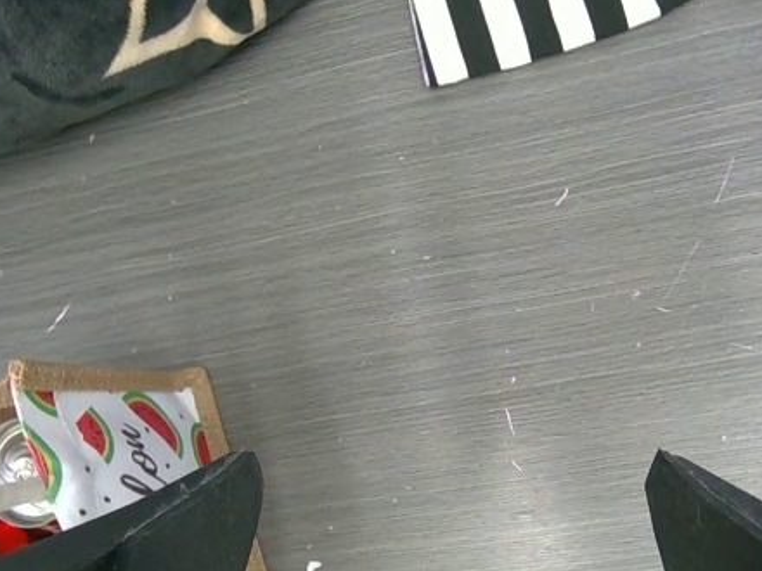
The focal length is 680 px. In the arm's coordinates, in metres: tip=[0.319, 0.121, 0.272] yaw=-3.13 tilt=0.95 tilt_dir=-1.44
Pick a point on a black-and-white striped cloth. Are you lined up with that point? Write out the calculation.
Black-and-white striped cloth: at (556, 9)
Going straight down, the gripper lands at: (533, 444)
Offset right in the image ≈ 0.018 m
Offset up in the image ≈ 0.253 m
Image right, in the arm's axes = (cos(yaw), sin(yaw)) = (cos(-3.13), sin(-3.13)) = (-1.000, -0.012)
Image up, in the arm's axes = (-sin(yaw), cos(yaw)) = (0.012, -1.000)
Move = offset right · image right + offset up · image up = 0.018 · (-1.000, -0.012) + 0.253 · (0.012, -1.000) = (-0.015, -0.253) m
New position = tip + move = (0.319, 0.121) + (-0.015, -0.253) = (0.304, -0.132) m
Distance to move = √((-0.015)² + (-0.253)²) = 0.253 m
Lined up (within 0.02 m)? 0.253 ≥ 0.02, so no
